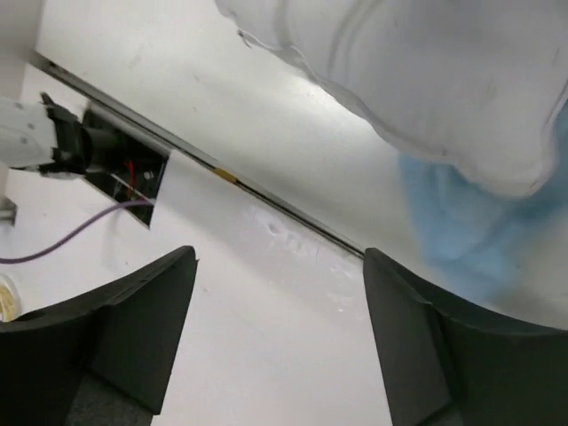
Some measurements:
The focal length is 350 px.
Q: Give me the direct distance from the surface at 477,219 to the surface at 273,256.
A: 22.1 cm.
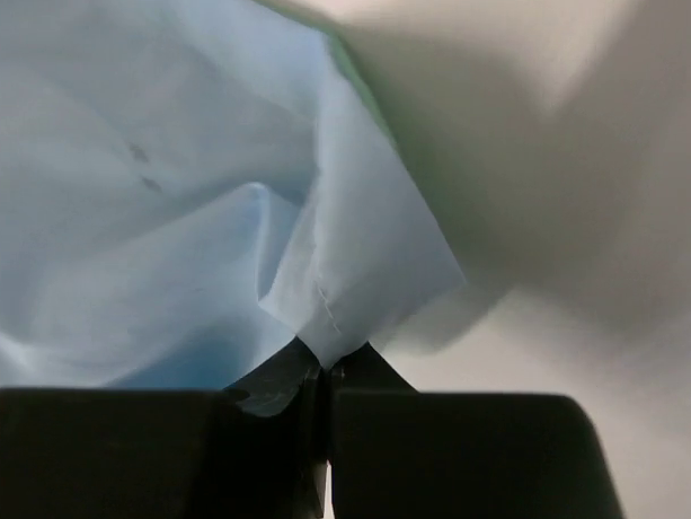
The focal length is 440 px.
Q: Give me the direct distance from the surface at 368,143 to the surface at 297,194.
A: 3.7 cm.
